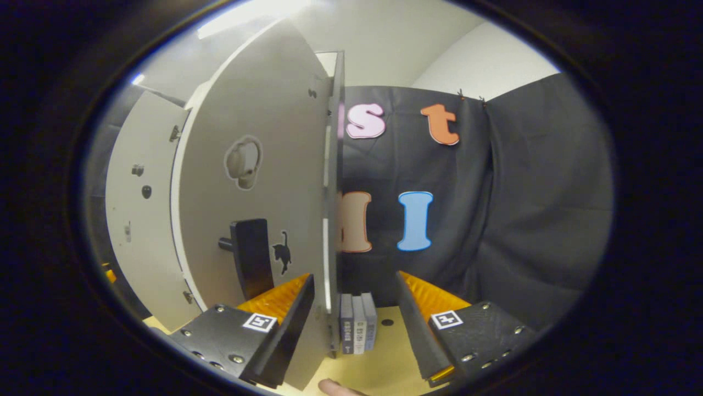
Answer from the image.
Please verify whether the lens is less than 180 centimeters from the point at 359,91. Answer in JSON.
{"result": true}
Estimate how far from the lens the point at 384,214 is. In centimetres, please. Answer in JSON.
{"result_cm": 78.5}
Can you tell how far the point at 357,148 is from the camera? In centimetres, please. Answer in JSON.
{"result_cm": 79.0}
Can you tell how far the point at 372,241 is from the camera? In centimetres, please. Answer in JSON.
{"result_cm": 79.6}
